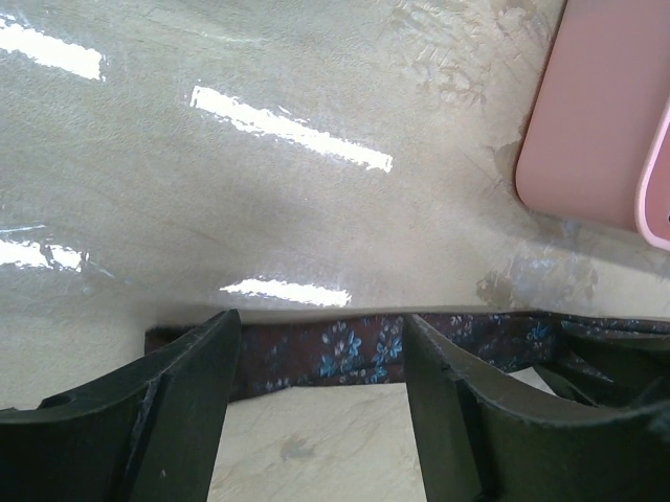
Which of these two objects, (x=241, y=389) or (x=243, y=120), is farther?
(x=241, y=389)

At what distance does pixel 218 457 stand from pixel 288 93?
19.0cm

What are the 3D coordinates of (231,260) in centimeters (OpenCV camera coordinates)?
(-5.2, 0.3, 19.5)

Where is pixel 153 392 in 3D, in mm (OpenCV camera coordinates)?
(-38, 28, 82)

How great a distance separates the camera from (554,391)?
296mm

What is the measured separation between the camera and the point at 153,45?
0.528 feet

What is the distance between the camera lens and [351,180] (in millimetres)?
211

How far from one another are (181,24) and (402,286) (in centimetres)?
16.9

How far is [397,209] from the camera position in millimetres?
227

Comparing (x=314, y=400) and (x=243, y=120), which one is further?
(x=314, y=400)

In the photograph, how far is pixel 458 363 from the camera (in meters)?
0.096

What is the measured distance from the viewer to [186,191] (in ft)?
0.587

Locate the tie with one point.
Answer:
[356,350]

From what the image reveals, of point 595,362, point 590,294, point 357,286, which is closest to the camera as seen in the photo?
point 357,286

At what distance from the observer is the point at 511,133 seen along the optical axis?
249 mm

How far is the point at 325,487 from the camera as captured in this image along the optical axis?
0.253 metres

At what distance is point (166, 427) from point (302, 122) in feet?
0.482

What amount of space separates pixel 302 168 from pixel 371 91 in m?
0.053
